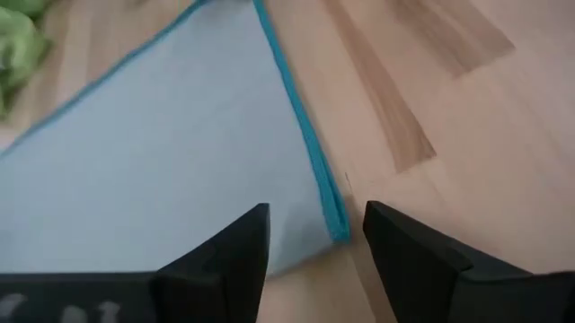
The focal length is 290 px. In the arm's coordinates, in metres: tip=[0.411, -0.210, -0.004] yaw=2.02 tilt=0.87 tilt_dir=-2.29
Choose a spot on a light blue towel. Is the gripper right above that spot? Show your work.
Light blue towel: at (174, 146)
Going straight down, the gripper lands at: (317, 215)
Gap right in the image ~ -0.080 m
Gap up in the image ~ 0.046 m
Image right, in the arm's axes = (cos(yaw), sin(yaw)) = (cos(2.02), sin(2.02)) = (-0.434, 0.901)
Image up, in the arm's axes = (-sin(yaw), cos(yaw)) = (-0.901, -0.434)
Move = gap right * image right + gap up * image up = -0.080 * (-0.434, 0.901) + 0.046 * (-0.901, -0.434) = (-0.007, -0.092) m
New position = tip + move = (0.411, -0.210) + (-0.007, -0.092) = (0.404, -0.302) m
Length of the move = sqrt((-0.007)**2 + (-0.092)**2) = 0.092 m
Lined up (within 0.02 m)? 0.092 >= 0.02, so no
